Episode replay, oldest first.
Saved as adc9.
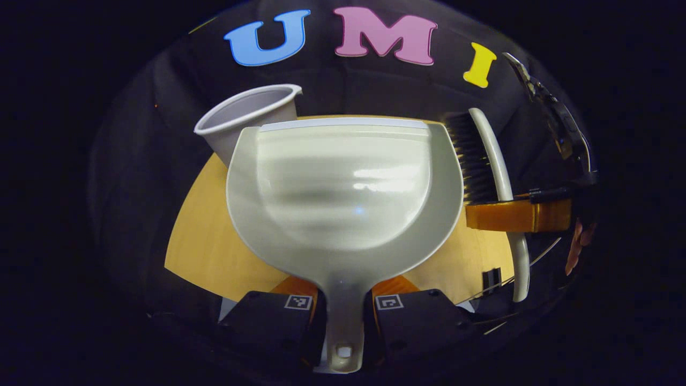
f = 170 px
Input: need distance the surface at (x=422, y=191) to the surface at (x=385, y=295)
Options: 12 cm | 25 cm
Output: 12 cm
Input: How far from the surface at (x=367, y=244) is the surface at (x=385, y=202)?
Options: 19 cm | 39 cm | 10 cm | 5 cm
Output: 5 cm
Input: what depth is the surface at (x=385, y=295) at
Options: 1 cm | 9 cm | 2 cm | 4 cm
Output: 9 cm
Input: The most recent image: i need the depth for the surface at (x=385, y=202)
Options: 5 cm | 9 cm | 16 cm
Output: 16 cm
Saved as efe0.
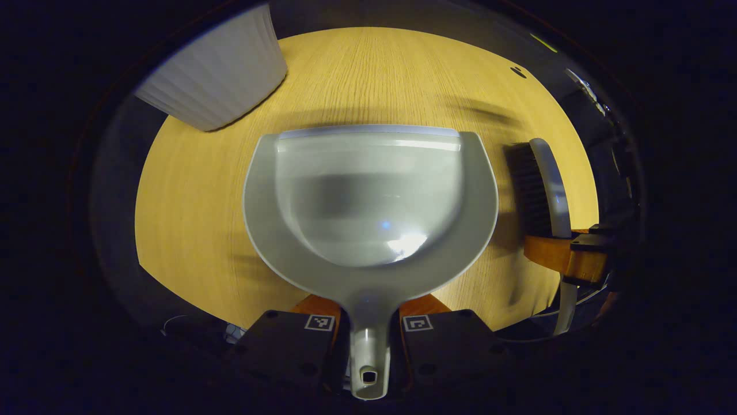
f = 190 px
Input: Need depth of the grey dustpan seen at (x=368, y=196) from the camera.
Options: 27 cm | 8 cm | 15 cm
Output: 15 cm
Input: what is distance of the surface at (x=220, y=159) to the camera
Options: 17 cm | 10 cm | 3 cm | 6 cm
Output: 17 cm
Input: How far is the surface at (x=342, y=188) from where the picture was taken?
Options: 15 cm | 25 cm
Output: 15 cm
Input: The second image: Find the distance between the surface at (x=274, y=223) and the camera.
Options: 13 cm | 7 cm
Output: 13 cm
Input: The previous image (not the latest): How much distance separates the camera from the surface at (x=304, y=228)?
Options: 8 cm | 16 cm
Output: 16 cm
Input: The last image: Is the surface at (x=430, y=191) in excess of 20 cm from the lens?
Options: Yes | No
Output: No
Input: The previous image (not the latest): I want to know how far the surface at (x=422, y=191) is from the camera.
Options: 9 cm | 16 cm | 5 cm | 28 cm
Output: 16 cm
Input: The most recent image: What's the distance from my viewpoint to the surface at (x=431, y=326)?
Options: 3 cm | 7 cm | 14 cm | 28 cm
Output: 7 cm
